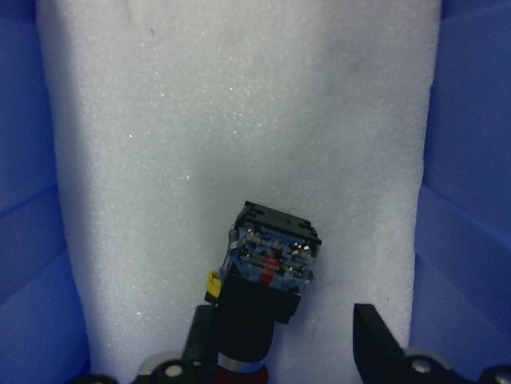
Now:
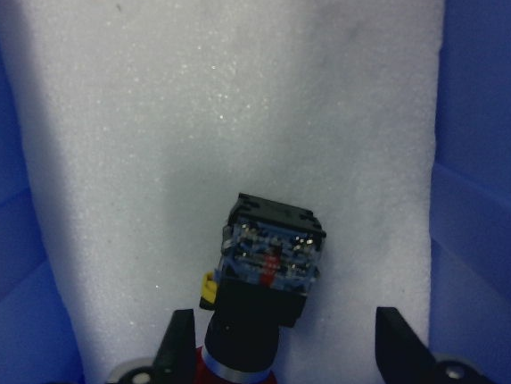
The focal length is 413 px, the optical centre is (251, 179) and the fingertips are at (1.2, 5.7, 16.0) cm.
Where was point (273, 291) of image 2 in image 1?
[271, 290]
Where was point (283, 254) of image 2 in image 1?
[282, 257]
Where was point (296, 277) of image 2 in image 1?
[293, 278]
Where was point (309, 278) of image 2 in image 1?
[303, 280]
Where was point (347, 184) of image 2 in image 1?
[342, 199]
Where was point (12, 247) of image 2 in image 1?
[37, 238]
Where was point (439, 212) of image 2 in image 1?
[423, 229]
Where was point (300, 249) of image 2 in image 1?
[298, 254]
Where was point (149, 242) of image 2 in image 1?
[161, 240]
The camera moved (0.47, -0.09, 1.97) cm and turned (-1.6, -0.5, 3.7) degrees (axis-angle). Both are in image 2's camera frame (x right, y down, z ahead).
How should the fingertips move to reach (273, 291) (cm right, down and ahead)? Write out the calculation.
Same point in image 1: (271, 290)
Lens distortion: small
Corrected for the turn = (271, 290) rotated by (1.6, 0.5, -3.7) degrees = (281, 276)
Parallax in y = 276 - 291 = -15 px
Pixels from centre = 276 - 179 = 97 px
Depth = (focal length × move down - pixels from centre × move ahead) / parallax = (413 × (-0.09) - 97 × 1.97) / (-15) = (-37.17 - 191.09) / (-15) = -228.26 / (-15) = 15.2 cm
Right of the camera = (x - centre x) × depth / focal length = (273 - 251) × 15.2 / 413 = 0.8 cm
Down from the camera = (y - centre y) × depth / focal length = (291 - 179) × 15.2 / 413 = 4.1 cm
Offset = (right, down, depth) - fingertips = (0.8, 4.1, 15.2) - (1.2, 5.7, 16.0) = (-0.4, -1.6, -0.8) cm
Between the fingers? maybe
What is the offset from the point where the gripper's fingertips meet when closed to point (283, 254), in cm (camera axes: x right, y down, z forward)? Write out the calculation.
Same point in image 1: (282, 257)
Lens distortion: small, but the parallax is too slight for a reliable depth
Depth by eye ≈ 15.1 cm
Right of the camera = (x - centre x) × depth / focal length = (283 - 251) × 15.1 / 413 = 1.2 cm
Down from the camera = (y - centre y) × depth / focal length = (254 - 179) × 15.1 / 413 = 2.7 cm
Offset = (right, down, depth) - fingertips = (1.2, 2.7, 15.1) - (1.2, 5.7, 16.0) = (0.0, -3.0, -0.9) cm
Between the fingers? no
